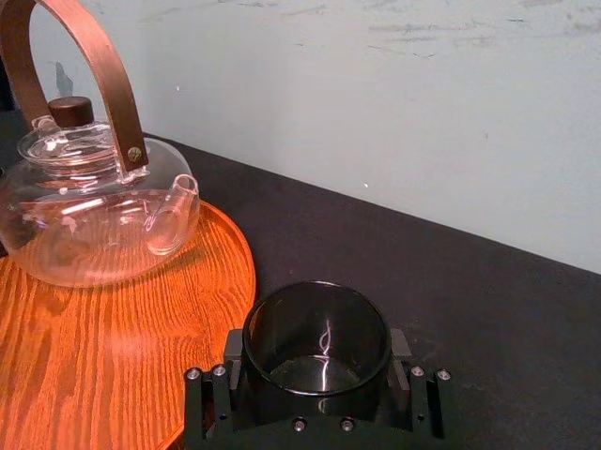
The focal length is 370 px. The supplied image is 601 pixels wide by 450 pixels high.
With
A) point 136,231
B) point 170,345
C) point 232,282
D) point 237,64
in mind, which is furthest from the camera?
point 237,64

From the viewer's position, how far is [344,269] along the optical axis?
0.971 ft

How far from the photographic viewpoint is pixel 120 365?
217 mm

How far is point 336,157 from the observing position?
396mm

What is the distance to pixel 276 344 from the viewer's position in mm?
192

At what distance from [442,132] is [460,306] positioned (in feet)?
0.498

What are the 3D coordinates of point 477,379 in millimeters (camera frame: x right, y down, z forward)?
(101, 86, 211)

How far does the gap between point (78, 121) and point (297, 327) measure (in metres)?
0.207

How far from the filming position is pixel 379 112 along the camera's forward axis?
346mm

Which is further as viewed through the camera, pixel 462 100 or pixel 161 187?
pixel 462 100

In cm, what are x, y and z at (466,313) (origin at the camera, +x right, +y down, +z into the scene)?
(11.3, 5.8, 25.5)

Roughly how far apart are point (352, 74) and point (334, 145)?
0.243ft

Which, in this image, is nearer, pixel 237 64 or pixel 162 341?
pixel 162 341

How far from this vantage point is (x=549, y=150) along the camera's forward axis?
0.919 feet

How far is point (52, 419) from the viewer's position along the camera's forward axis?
0.190 m

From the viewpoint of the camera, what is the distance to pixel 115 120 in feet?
0.733

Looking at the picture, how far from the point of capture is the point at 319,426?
0.395ft

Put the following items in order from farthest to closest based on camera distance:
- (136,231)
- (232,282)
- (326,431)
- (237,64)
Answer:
(237,64) → (232,282) → (136,231) → (326,431)

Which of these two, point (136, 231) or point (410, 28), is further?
point (410, 28)

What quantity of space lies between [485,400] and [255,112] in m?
0.366

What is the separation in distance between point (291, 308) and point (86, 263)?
15.5cm

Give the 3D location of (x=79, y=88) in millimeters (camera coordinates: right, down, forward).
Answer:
(-409, -261, 671)

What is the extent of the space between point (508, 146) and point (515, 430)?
210 mm
